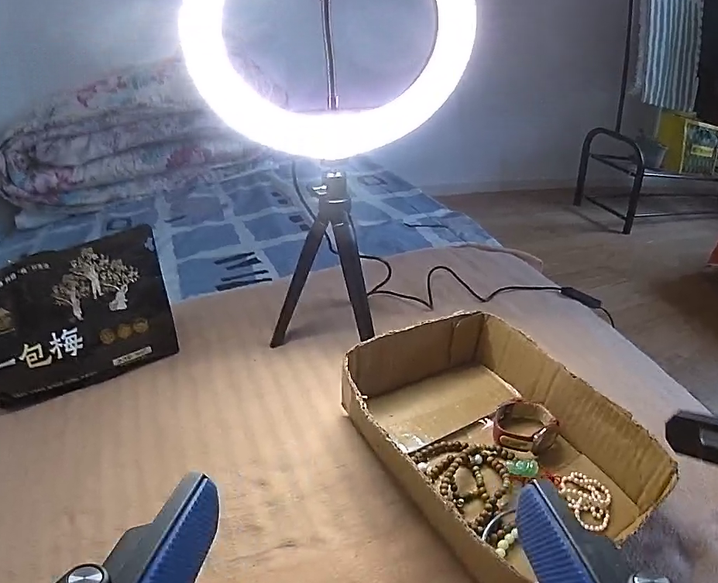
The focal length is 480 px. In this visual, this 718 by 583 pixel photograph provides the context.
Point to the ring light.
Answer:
(328, 21)

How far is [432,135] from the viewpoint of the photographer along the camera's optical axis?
1.85 m

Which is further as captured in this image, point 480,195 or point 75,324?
point 480,195

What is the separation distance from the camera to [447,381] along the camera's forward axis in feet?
1.52

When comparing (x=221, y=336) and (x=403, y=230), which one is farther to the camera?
(x=403, y=230)

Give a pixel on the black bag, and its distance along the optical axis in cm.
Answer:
(66, 327), 44.0 cm

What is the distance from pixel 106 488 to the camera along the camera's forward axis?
1.139ft

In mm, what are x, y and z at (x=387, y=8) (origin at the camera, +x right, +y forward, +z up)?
(100, 1525, 1042)

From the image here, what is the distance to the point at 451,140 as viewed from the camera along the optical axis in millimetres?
1890

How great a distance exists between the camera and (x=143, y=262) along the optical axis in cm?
47.4

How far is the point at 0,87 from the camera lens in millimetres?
960

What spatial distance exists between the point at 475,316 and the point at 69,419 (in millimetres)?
435

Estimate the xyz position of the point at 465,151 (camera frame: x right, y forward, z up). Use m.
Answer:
(0.443, 1.933, 0.603)

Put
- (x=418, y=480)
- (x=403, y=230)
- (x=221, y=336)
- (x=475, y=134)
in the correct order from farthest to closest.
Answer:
(x=475, y=134) → (x=403, y=230) → (x=221, y=336) → (x=418, y=480)

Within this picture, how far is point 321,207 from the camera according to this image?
47.0 centimetres

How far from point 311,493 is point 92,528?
0.622 feet

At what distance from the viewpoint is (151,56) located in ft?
4.14

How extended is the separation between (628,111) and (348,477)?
2193mm
